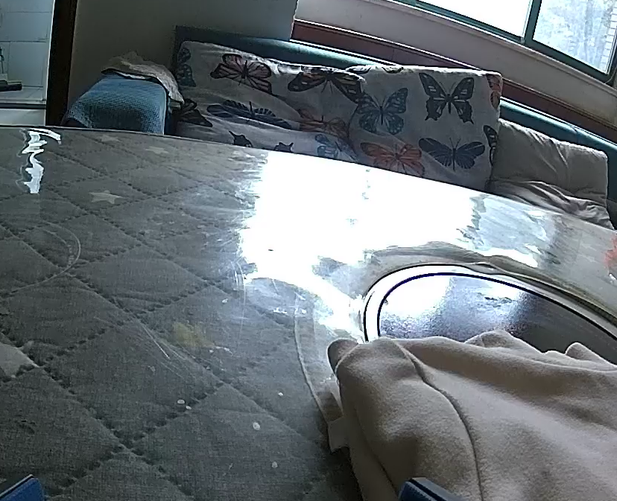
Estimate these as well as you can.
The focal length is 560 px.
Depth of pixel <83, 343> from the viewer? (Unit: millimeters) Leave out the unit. 216
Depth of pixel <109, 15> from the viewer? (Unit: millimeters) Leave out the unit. 1789
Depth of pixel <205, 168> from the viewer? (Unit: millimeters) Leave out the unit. 465
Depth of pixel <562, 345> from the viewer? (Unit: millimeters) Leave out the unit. 335
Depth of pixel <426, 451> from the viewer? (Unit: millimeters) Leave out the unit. 167
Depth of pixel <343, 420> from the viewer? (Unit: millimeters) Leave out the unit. 202
